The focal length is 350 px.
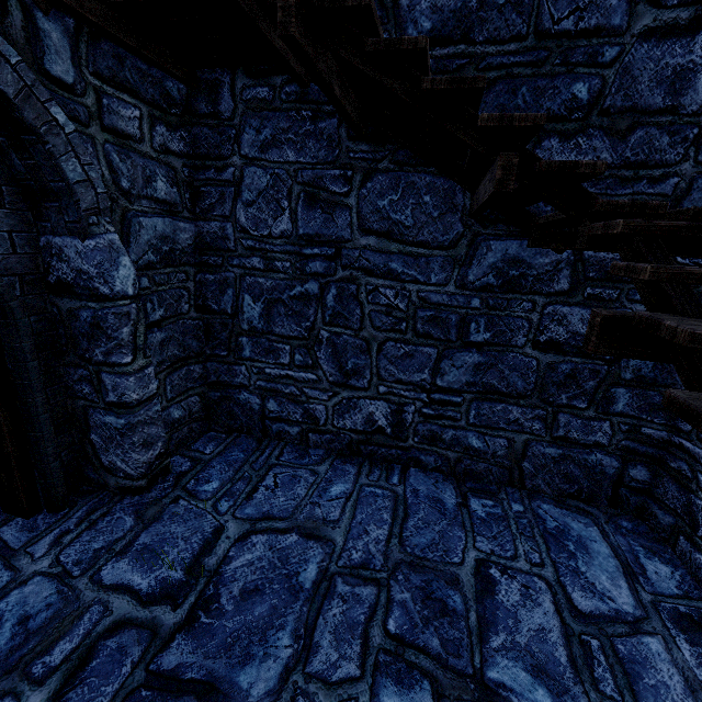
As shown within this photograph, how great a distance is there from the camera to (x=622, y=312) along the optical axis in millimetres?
1551

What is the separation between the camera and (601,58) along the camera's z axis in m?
3.21

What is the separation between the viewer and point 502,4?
10.7ft

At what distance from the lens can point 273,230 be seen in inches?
173

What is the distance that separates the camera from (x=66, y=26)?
2855 mm

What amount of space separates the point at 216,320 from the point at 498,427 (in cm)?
401

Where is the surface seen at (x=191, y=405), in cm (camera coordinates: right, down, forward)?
(-229, 78, 503)

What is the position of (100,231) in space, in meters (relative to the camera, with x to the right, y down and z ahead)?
(-2.31, -1.10, 3.23)

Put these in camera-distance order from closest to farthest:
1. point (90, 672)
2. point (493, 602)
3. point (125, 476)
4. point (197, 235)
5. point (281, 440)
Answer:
point (90, 672)
point (493, 602)
point (125, 476)
point (197, 235)
point (281, 440)

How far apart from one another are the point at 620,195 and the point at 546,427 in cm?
260

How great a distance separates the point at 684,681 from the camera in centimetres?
260

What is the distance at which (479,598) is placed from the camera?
10.2ft

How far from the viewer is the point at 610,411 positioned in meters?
4.04

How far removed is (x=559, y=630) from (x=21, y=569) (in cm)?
466

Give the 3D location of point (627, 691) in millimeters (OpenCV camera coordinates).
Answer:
(1985, 2441, 2516)

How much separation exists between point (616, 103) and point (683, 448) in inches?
139

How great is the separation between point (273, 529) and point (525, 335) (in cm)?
351

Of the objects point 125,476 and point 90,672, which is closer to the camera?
point 90,672

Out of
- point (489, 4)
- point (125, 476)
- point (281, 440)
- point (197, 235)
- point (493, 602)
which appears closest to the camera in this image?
point (493, 602)

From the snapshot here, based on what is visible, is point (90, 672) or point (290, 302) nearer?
point (90, 672)

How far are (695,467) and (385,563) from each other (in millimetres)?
3317

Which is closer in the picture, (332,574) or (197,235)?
(332,574)

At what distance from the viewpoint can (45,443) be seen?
349 cm
